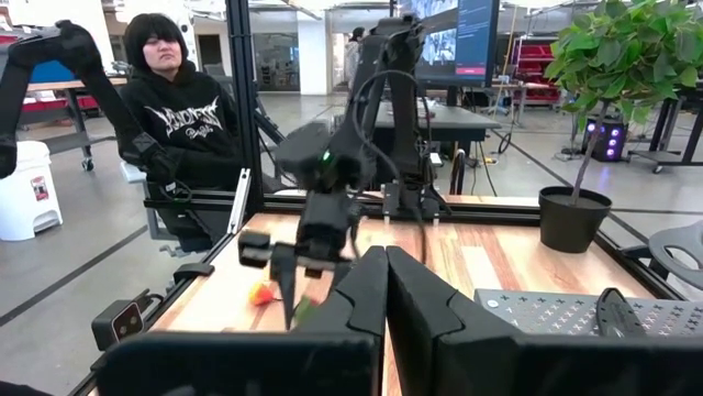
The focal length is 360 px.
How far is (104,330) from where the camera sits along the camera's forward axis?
40.8 cm

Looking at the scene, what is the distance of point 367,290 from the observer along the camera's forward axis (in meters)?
0.07

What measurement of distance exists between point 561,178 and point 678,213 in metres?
0.98

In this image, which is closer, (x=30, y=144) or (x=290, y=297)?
(x=290, y=297)

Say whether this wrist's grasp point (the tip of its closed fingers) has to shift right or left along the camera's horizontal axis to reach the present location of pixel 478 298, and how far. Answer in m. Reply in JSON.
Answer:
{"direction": "right", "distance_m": 0.105}

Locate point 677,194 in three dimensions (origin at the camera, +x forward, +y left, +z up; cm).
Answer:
(334.4, -308.0, 5.6)

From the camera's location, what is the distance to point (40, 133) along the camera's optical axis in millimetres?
3939

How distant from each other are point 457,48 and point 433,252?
68.6 centimetres

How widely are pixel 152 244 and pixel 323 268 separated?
7.782 ft

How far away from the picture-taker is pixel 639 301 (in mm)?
316

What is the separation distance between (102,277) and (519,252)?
2.23 m

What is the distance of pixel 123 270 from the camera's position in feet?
6.88

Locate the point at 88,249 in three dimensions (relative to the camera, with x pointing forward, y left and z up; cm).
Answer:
(232.6, 173.3, -32.2)

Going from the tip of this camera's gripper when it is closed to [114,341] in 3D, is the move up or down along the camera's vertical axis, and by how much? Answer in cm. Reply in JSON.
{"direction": "down", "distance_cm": 14.6}

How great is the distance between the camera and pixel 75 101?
3673 millimetres

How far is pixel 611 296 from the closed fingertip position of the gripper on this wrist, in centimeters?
30.0

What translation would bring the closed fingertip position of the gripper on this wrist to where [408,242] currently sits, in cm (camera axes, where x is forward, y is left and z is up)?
(59.8, -10.1, -6.5)

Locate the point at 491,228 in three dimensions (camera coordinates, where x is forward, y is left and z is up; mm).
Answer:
(768, -302, -61)

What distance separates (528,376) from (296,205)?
2.719ft

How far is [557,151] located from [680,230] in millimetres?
5172

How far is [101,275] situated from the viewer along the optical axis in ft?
6.71

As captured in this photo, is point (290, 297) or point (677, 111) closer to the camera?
point (290, 297)

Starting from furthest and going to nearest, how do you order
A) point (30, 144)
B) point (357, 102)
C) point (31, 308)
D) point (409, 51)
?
point (30, 144)
point (31, 308)
point (409, 51)
point (357, 102)

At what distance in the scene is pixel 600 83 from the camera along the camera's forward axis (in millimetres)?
529

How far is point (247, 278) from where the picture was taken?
1.918ft

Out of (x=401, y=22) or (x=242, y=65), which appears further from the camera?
(x=242, y=65)

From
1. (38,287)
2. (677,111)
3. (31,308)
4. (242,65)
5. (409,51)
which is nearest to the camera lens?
(409,51)
